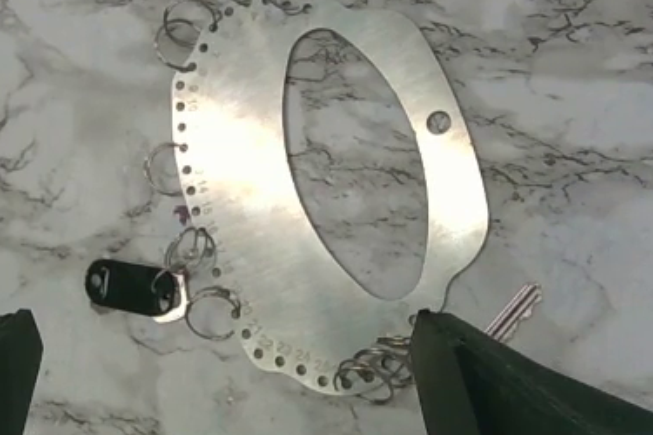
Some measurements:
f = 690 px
Question: If the picture were reflected across its vertical centre line, is the silver key blade located at (x=516, y=312) then to the left or right of the dark-headed key located at (x=134, y=286)?
Answer: left

Question: Would the claim that the flat shiny metal plate located at (x=338, y=159) is larger than the dark-headed key located at (x=134, y=286) be incorrect for the real objects?
Answer: no

Question: If someone claimed the flat shiny metal plate located at (x=338, y=159) is smaller than the dark-headed key located at (x=134, y=286), would they be in error?
Answer: yes

